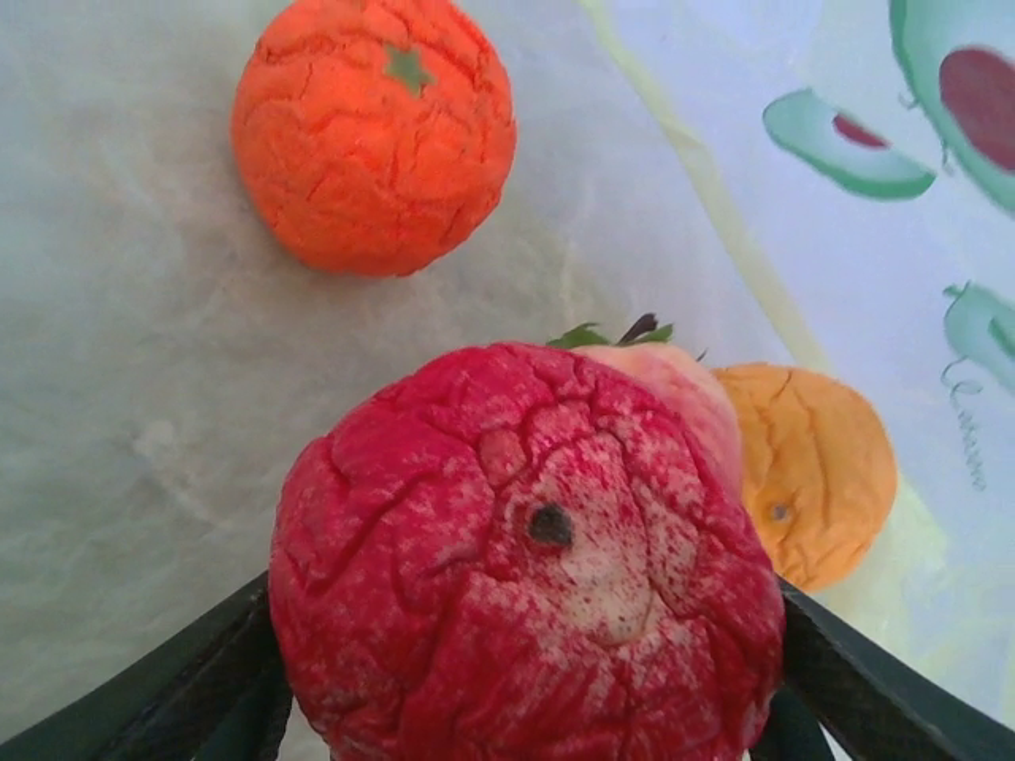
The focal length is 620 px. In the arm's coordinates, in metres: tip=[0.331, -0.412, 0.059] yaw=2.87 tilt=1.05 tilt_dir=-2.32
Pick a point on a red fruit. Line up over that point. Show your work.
Red fruit: pixel (525, 539)
Going straight down, the gripper lands at: (514, 597)
Error right in the image ≈ -0.017 m
Error up in the image ≈ 0.005 m
Image right, in the arm's axes = (cos(yaw), sin(yaw)) = (cos(2.87), sin(2.87)) = (-0.963, 0.268)
Image up, in the arm's axes = (-sin(yaw), cos(yaw)) = (-0.268, -0.963)
Move = error right × image right + error up × image up = -0.017 × (-0.963, 0.268) + 0.005 × (-0.268, -0.963) = (0.015, -0.009) m
Goal = tip + move = (0.331, -0.412) + (0.015, -0.009) = (0.346, -0.421) m
Length of the move = √(0.015² + (-0.009)²) = 0.017 m
Lined up to begin with (within 0.02 m)? 0.017 < 0.02, so yes
